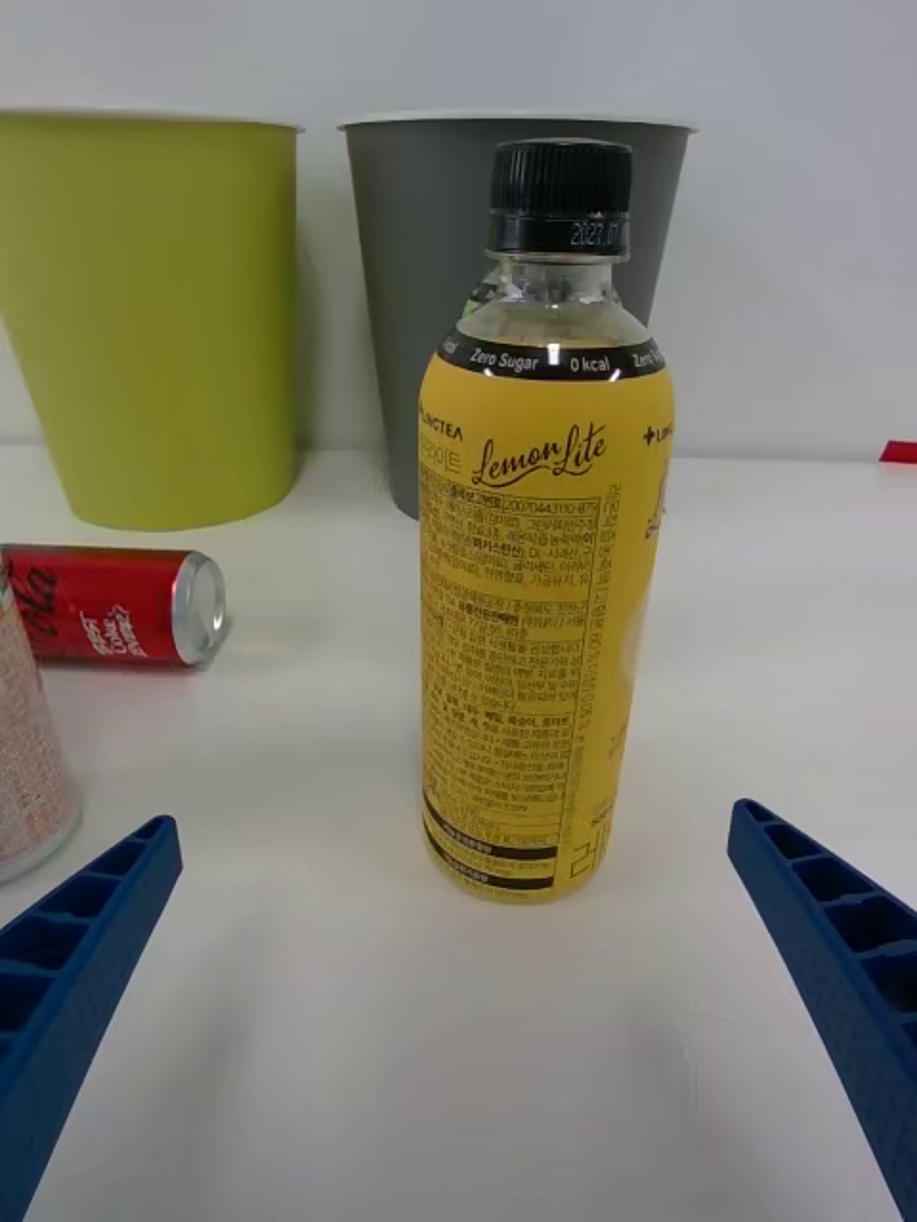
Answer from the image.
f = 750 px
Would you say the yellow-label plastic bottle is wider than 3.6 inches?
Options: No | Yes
No
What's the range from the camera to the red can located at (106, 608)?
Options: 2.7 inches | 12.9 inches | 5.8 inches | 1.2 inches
12.9 inches
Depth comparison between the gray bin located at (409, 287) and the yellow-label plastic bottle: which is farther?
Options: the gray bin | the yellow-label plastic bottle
the gray bin
